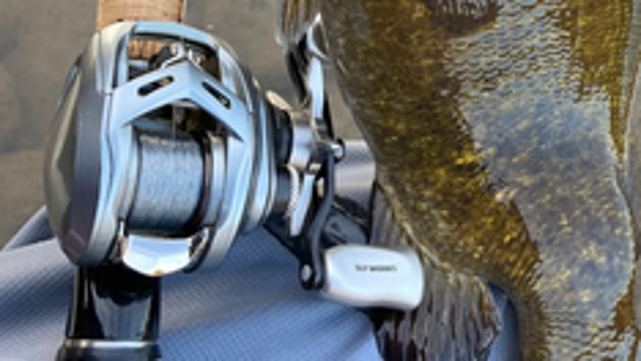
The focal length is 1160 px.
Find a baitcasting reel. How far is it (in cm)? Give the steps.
Location: (212, 165)
Endpoints: (61, 102), (417, 258)
Size in the image = sqrt((417 - 61)**2 + (258 - 102)**2) = 389 px
Actual size ~ 11.0 cm
Distance = focal length * actual size / size in the image = 1160 * 11.0 / 389 = 32.8 cm
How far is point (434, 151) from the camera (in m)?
0.382
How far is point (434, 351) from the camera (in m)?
0.392
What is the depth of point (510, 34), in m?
0.370
